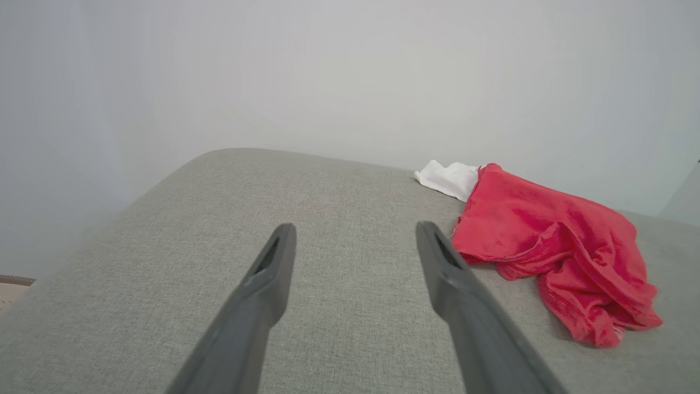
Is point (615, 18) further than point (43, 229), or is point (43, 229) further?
point (43, 229)

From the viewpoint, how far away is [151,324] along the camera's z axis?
22.1cm

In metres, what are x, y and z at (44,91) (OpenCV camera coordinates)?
(-0.605, -0.210, 0.588)

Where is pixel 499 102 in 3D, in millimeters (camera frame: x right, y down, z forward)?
(309, -195, 613)

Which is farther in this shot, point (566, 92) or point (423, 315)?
point (566, 92)

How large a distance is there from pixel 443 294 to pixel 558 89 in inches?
27.32

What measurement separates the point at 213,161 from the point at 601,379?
1.735ft

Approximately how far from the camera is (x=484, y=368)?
0.058 m

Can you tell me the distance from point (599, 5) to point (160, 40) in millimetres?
844

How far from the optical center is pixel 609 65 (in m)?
0.561

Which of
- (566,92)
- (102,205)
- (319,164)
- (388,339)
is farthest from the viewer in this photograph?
(102,205)

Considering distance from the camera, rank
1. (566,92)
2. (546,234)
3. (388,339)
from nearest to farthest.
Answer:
1. (388,339)
2. (546,234)
3. (566,92)

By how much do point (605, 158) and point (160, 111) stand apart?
39.97 inches

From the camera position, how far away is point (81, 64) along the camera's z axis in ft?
2.133

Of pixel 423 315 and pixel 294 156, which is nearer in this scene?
pixel 423 315

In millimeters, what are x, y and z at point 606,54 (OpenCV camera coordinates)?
(494, -276, 553)

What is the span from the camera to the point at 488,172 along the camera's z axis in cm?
40.3

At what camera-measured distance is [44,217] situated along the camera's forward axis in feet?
2.045

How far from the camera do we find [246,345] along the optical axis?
0.062 metres

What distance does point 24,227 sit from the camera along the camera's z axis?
584 millimetres

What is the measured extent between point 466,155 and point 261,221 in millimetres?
509

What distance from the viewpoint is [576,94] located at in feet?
1.944

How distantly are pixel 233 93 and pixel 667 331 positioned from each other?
76.4 centimetres
